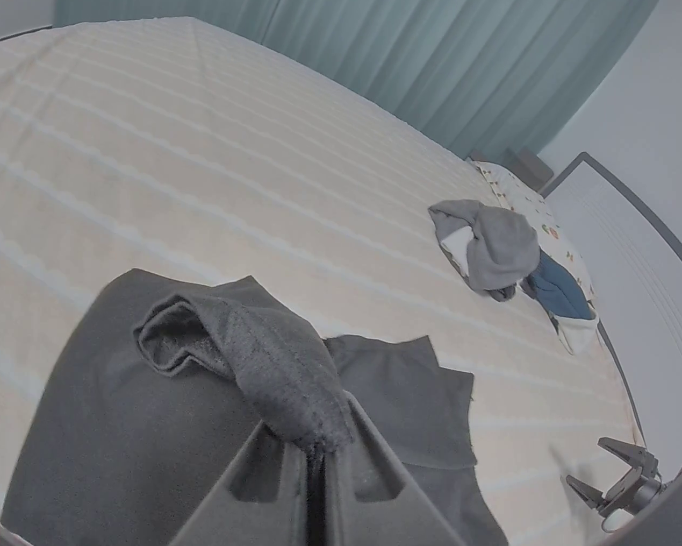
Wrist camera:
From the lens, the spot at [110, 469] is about one hundred nine millimetres away.
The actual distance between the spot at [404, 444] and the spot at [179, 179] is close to three hundred sixty-three millimetres.
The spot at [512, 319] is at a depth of five hundred four millimetres.
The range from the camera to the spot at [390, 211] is four hundred ninety-five millimetres.
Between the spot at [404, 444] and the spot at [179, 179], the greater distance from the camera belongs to the spot at [179, 179].
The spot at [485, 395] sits three hundred thirty-nine millimetres from the camera.
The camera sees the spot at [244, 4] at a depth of nine hundred fifty-six millimetres.
